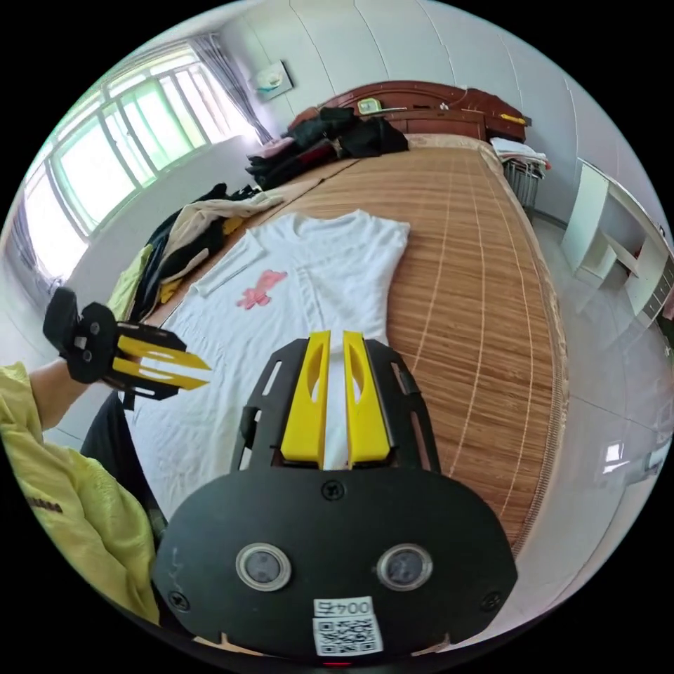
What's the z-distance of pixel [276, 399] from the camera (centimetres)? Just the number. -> 7.6
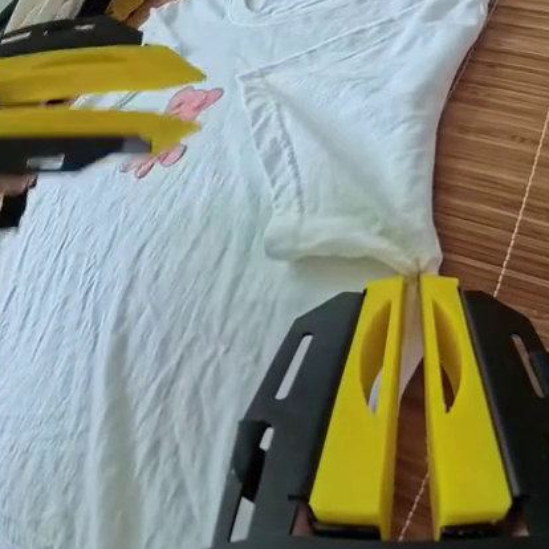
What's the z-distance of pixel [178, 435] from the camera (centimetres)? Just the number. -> 19.6
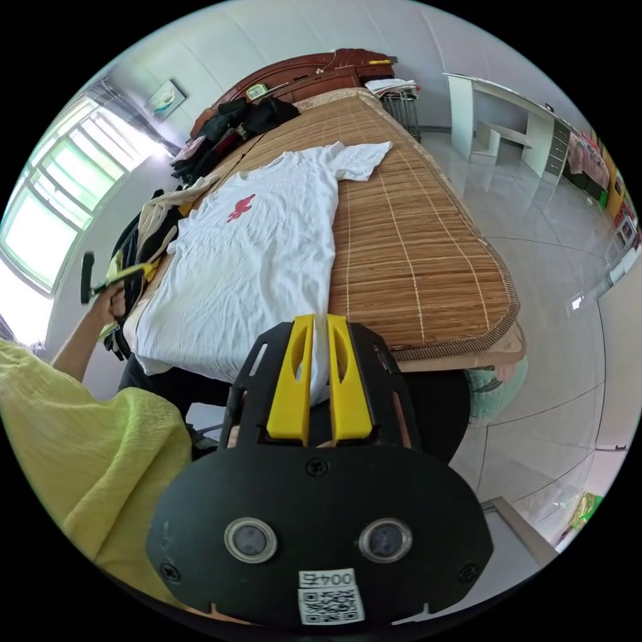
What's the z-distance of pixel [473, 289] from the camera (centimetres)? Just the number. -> 15.3
